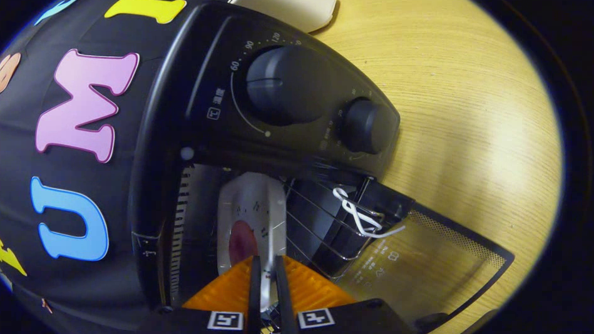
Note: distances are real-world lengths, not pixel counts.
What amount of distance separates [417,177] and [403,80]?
0.121 meters

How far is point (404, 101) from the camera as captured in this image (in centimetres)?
18.7

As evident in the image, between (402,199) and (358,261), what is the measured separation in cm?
10.7

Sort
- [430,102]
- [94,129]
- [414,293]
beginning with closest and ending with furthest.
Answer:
1. [414,293]
2. [430,102]
3. [94,129]

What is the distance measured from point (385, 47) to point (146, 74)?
0.609 metres

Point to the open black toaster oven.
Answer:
[293, 97]

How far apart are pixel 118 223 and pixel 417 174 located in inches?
29.65

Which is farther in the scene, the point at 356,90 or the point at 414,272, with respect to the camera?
the point at 414,272

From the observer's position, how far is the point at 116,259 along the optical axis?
43.4 cm

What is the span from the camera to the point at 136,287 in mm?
465

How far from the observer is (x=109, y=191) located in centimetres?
41.8

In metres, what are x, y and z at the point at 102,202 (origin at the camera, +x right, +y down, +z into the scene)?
(-0.584, 0.120, 0.406)

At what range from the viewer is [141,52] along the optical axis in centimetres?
38.8

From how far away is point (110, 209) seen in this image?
424 mm

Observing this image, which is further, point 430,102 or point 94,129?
point 94,129

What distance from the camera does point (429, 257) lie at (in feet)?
0.453

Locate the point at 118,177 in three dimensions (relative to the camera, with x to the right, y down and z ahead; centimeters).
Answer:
(-51.9, 3.2, 43.5)

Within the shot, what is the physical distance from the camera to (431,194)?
0.154 m
